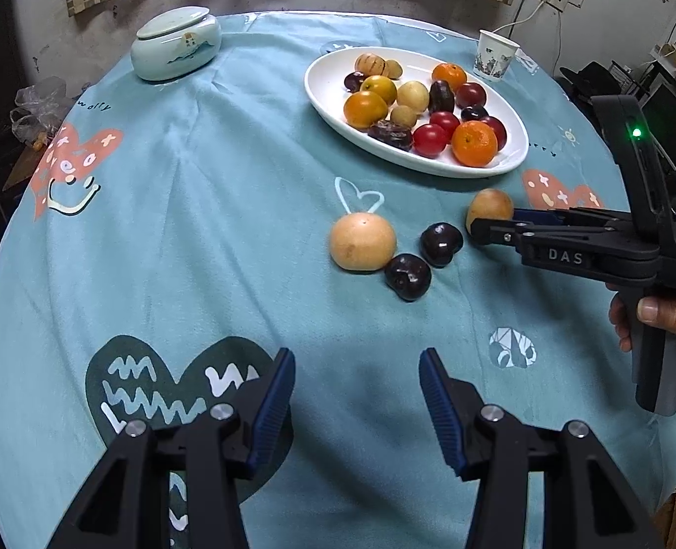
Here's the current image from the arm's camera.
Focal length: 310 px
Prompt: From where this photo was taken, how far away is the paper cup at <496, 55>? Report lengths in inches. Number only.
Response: 13.6

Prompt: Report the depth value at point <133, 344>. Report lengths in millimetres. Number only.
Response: 166

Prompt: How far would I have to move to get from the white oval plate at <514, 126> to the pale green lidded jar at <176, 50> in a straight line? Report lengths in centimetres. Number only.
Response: 43.0

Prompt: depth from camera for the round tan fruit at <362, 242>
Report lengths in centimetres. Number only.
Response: 18.9

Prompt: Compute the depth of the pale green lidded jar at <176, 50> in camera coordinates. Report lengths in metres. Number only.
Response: 0.267

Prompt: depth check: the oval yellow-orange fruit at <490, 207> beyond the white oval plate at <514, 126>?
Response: no

